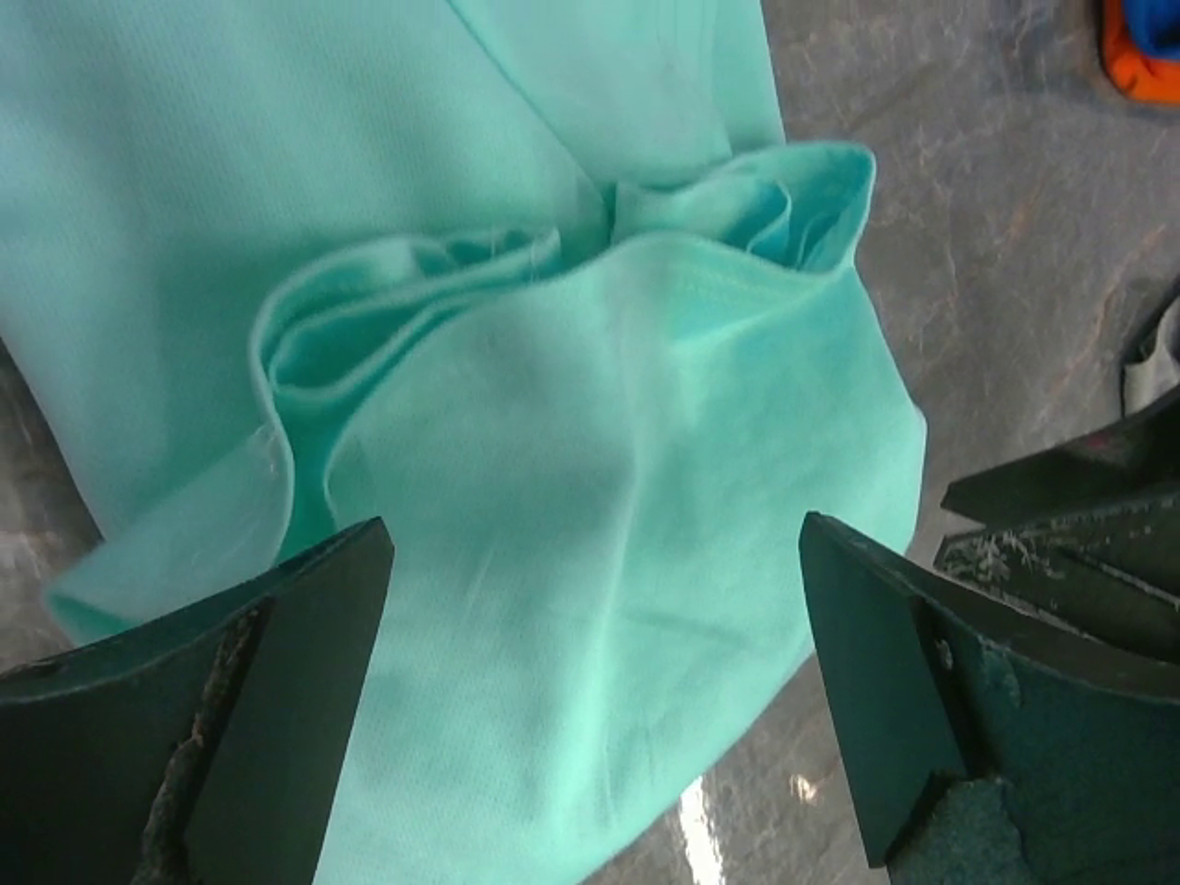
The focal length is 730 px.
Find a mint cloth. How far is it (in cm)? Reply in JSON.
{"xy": [489, 275], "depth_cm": 15.0}
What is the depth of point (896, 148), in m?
0.279
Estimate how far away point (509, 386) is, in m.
0.154
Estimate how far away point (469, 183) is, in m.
0.150
